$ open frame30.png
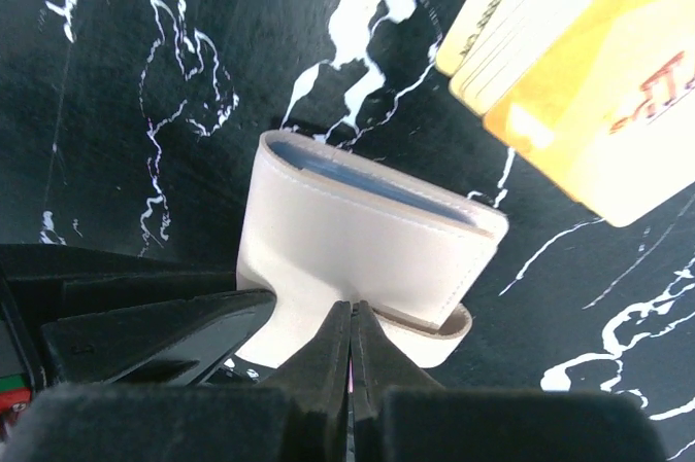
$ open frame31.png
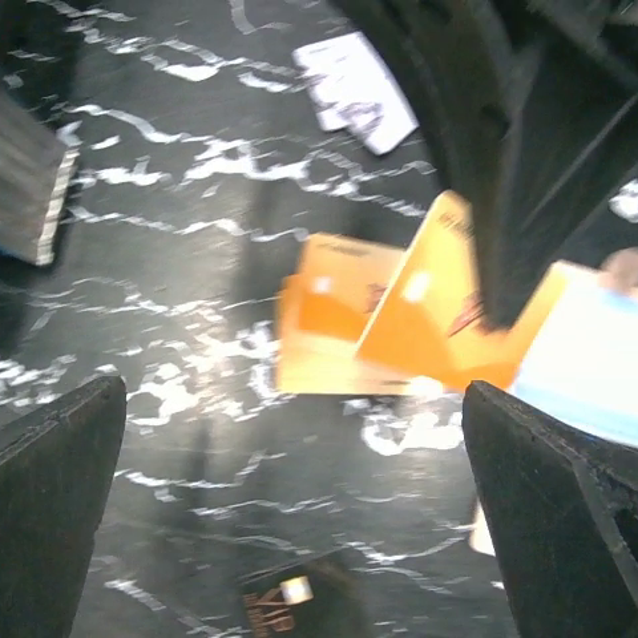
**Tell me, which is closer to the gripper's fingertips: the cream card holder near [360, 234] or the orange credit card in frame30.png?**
The cream card holder.

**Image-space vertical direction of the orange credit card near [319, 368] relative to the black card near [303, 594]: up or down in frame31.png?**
Up.

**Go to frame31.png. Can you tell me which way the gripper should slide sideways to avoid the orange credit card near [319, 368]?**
Left.

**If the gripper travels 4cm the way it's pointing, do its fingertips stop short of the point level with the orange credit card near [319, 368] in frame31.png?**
Yes.

